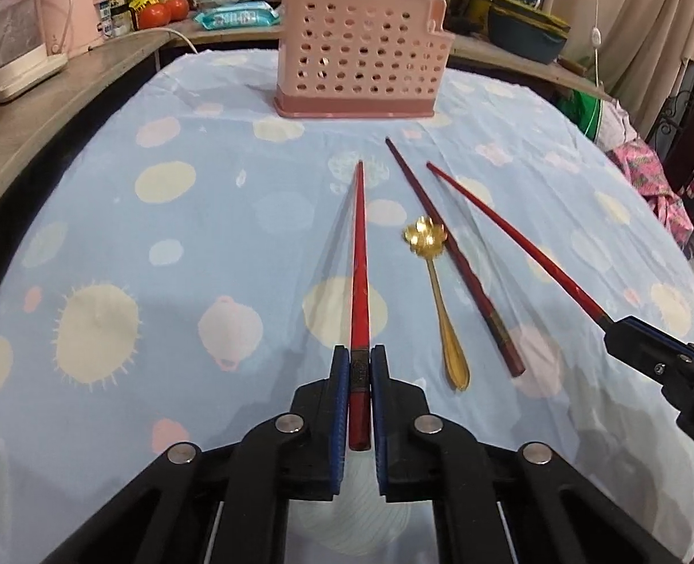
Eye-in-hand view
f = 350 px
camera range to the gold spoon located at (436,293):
21 cm
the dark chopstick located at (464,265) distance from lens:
22 cm
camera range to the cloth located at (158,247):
21 cm
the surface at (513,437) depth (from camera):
15 cm
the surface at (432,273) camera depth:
22 cm
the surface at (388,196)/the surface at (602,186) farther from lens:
the surface at (602,186)
